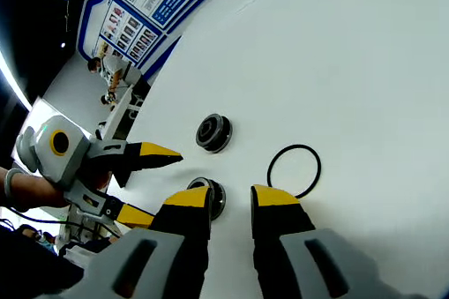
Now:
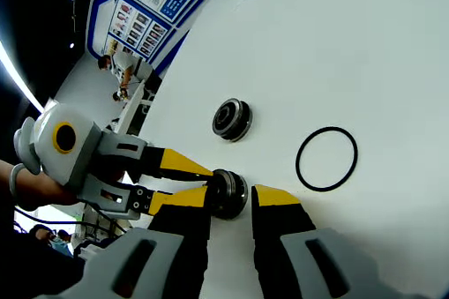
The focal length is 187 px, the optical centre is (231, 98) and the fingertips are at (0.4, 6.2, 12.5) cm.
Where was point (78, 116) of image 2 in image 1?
[71, 126]
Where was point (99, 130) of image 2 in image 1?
[88, 141]
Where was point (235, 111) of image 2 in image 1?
[217, 125]
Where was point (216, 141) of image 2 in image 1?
[199, 152]
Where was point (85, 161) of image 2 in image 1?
[76, 163]
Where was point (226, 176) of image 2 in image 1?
[206, 184]
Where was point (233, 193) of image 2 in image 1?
[213, 199]
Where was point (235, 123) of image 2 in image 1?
[217, 136]
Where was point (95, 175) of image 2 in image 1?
[81, 180]
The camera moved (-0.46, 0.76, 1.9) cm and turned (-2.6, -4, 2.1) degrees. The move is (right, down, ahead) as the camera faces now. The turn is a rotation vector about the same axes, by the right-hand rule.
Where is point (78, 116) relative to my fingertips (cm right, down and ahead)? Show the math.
In image 1: (71, 126)
Lens distortion: too large to triangulate
Estimated depth ≈ 13.4 cm
Right of the camera ≈ -14.5 cm
Down from the camera ≈ 1.7 cm
From the fingertips = (right, down, depth) - fingertips = (-14.5, 1.7, 13.4) - (0.4, 6.2, 12.5) = (-14.9, -4.5, 0.9) cm
Between the fingers? no
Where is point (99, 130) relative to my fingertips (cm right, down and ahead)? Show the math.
In image 1: (88, 141)
Lens distortion: too large to triangulate
Estimated depth ≈ 16.3 cm
Right of the camera ≈ -14.2 cm
Down from the camera ≈ 3.4 cm
From the fingertips = (right, down, depth) - fingertips = (-14.2, 3.4, 16.3) - (0.4, 6.2, 12.5) = (-14.6, -2.8, 3.8) cm
Between the fingers? no
